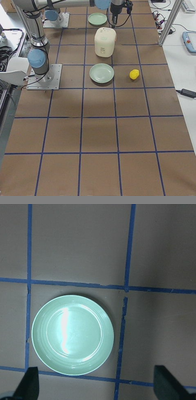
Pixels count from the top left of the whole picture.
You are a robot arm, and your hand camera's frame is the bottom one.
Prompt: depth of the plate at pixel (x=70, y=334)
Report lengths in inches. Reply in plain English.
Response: The depth is 19.0 in.

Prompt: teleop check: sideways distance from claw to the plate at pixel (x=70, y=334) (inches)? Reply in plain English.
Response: Probably 1.4 in to the left.

